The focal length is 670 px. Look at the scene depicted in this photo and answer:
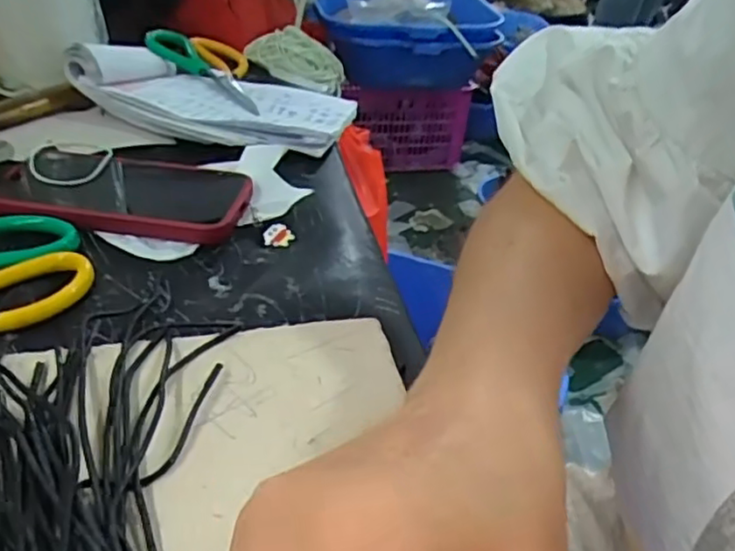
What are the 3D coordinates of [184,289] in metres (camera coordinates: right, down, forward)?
(-0.110, 0.008, 0.402)

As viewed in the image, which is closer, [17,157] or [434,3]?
[17,157]

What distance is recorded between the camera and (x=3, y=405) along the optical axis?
0.915ft

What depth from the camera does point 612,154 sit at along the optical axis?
283 millimetres

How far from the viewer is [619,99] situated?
0.280 meters

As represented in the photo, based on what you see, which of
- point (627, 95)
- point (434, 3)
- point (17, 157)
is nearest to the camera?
point (627, 95)

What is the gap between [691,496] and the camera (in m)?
0.234

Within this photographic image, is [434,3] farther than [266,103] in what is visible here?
Yes

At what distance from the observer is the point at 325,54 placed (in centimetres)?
75.2

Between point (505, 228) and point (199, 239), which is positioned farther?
point (199, 239)

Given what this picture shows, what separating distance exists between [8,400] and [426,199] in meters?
2.018

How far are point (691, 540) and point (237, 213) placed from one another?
0.338 m

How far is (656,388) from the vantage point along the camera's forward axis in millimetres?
252

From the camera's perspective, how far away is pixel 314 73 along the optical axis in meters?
0.744

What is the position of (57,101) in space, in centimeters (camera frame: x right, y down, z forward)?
(-26.8, -15.1, 57.9)

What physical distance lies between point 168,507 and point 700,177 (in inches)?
9.41

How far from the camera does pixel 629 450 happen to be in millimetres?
280

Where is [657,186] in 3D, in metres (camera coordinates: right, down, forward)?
(0.117, -0.036, 0.269)

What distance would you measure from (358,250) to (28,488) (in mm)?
254

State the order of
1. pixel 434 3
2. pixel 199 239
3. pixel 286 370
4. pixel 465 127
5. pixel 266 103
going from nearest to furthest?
pixel 286 370, pixel 199 239, pixel 266 103, pixel 434 3, pixel 465 127

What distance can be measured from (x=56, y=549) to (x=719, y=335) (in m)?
0.237

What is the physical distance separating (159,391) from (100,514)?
0.213 feet

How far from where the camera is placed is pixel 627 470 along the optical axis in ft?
0.935
